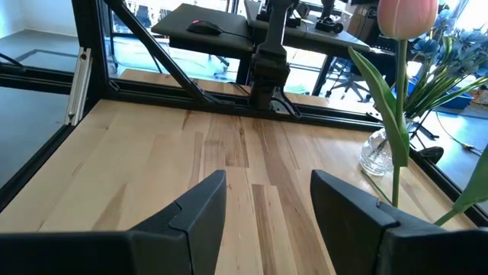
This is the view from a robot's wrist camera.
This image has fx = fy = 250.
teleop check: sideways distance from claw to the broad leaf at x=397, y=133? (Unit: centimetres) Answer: Maybe 9.8cm right.
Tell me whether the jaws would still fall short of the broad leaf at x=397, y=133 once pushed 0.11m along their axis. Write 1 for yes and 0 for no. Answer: 0
